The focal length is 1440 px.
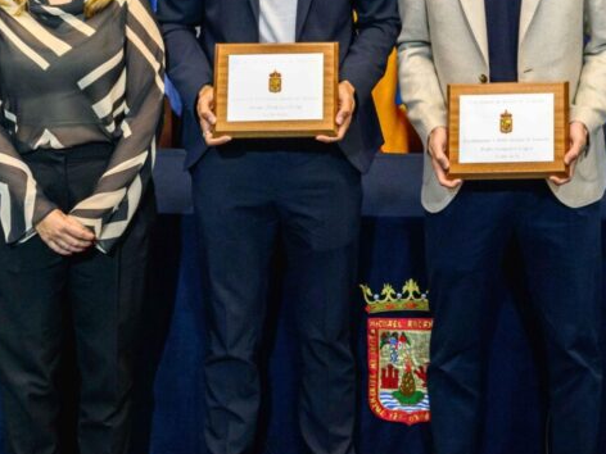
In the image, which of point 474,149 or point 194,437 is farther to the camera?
point 194,437

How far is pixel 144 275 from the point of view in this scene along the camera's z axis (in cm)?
320

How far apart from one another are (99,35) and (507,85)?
0.86 meters

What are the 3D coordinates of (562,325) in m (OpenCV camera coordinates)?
(0.56, 0.21, 3.11)

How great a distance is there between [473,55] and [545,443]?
993mm

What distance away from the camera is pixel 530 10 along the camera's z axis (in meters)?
2.97

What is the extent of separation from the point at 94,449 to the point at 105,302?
359mm

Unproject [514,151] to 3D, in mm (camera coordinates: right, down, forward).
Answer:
(427, -151, 2898)

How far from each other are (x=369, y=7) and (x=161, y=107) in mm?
502

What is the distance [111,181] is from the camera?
306 cm

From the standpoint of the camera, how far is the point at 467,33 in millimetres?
3014

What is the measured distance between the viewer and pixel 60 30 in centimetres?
304

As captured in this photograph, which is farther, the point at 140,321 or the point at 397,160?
the point at 397,160

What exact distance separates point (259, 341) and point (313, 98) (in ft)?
2.06

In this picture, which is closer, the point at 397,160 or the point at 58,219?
the point at 58,219

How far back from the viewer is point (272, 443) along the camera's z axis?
350 centimetres

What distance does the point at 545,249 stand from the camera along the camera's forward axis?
121 inches

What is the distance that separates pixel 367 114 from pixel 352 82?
132 mm

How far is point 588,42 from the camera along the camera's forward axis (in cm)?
306

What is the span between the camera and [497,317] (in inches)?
132

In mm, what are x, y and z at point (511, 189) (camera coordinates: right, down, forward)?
(441, -80, 3036)
